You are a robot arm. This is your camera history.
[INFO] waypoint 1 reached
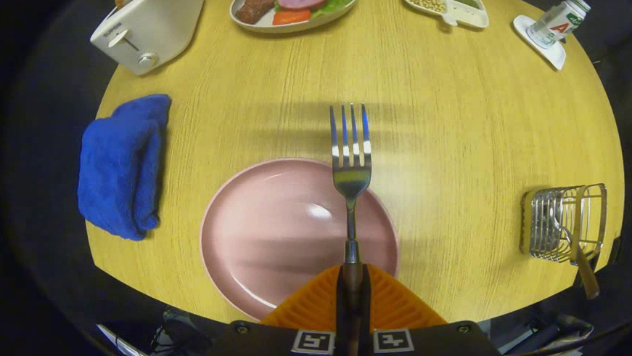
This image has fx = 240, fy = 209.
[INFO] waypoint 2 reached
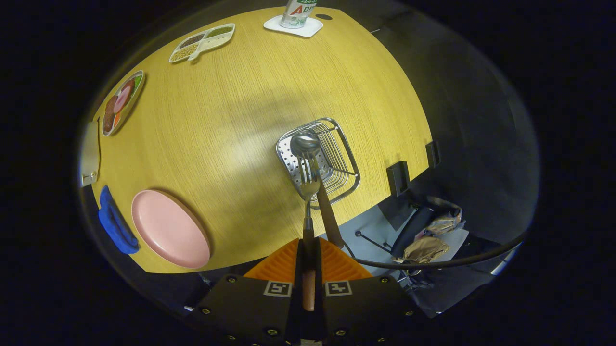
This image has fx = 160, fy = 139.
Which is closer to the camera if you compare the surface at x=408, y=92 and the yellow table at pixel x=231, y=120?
yellow table at pixel x=231, y=120
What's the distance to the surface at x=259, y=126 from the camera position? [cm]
24.6
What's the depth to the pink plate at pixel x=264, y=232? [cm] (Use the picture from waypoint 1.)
23.5
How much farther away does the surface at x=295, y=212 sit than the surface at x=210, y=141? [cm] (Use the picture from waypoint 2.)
6.3
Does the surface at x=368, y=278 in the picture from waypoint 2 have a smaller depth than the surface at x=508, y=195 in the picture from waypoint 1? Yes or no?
yes
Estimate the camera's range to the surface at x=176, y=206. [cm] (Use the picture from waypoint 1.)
25.8
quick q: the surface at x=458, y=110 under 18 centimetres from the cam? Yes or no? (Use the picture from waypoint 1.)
no
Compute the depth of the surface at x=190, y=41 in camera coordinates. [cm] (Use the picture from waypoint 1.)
30.0
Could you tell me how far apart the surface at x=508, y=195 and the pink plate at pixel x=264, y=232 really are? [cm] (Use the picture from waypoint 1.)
29.2
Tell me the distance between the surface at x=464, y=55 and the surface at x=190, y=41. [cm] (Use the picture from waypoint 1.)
44.4
